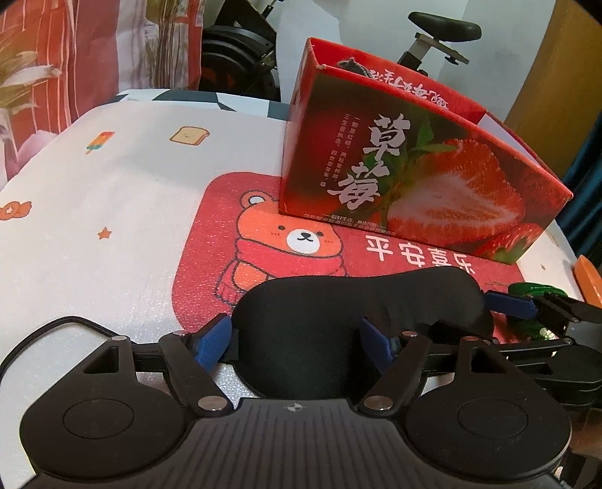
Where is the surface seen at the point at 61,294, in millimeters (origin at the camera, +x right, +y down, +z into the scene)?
(-162, 29, 142)

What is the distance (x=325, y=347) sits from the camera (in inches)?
5.65

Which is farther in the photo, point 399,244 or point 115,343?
point 399,244

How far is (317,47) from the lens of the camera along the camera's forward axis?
299 millimetres

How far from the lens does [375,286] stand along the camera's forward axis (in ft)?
0.592

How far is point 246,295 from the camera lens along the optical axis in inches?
6.75

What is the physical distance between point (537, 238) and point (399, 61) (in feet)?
2.557

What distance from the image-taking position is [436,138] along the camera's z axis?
17.5 centimetres

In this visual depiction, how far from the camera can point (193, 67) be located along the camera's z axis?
61.0 centimetres

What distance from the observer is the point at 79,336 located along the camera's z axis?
131mm

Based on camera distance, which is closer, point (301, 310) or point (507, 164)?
point (301, 310)

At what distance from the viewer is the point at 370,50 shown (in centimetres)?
89.1

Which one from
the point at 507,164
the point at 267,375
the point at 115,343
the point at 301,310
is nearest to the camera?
the point at 115,343

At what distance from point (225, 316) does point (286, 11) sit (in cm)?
88.8

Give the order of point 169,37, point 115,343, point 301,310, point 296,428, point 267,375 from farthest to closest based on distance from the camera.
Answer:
1. point 169,37
2. point 301,310
3. point 267,375
4. point 115,343
5. point 296,428

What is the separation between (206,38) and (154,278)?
869 mm

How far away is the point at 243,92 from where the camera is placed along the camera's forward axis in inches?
31.38

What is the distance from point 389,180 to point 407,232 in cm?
6.5

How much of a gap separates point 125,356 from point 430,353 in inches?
4.08

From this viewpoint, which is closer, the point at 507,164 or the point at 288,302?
the point at 288,302

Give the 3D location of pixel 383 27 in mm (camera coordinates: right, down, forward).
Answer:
(353, -900, 813)

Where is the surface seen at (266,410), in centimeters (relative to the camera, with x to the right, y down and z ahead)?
(-0.7, 3.6, 5.6)

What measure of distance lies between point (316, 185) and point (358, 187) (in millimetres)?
34
